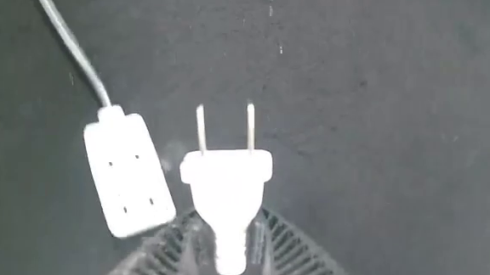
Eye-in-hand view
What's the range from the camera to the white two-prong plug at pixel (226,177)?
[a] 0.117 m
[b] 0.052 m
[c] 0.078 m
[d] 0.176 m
[a] 0.117 m
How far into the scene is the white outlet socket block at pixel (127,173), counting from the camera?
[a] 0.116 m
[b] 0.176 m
[b] 0.176 m
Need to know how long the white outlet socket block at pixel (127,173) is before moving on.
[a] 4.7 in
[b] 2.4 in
[b] 2.4 in
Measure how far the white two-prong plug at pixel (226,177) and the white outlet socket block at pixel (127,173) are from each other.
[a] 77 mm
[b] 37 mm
[a] 77 mm
